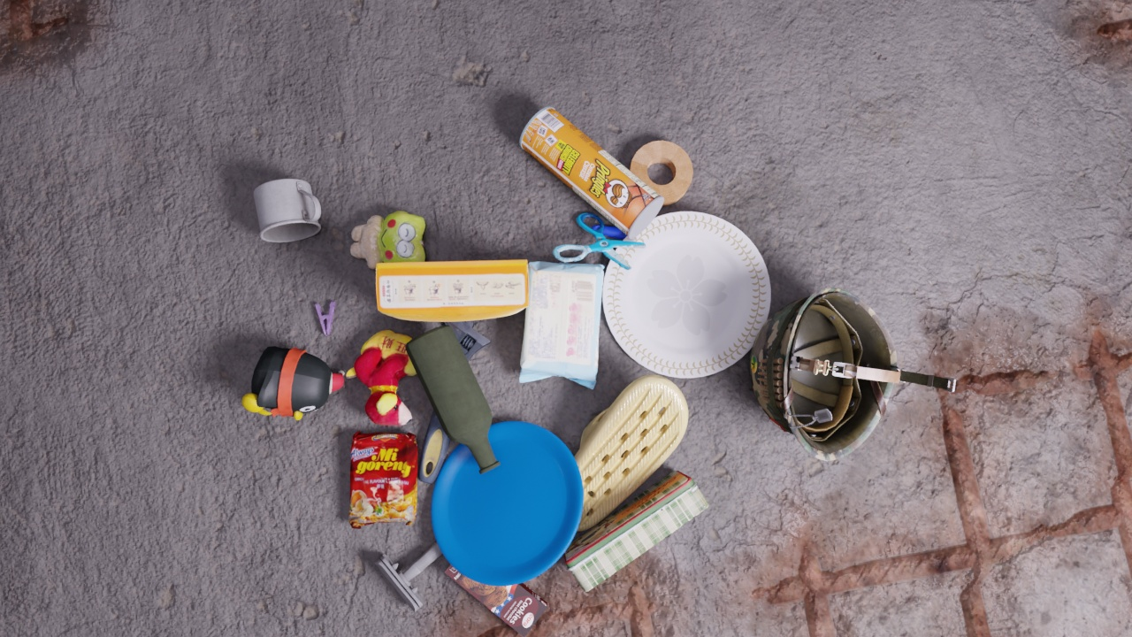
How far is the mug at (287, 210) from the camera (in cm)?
115.3
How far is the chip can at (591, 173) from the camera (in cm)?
116.7
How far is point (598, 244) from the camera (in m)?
1.17
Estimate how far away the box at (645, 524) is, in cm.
110.9
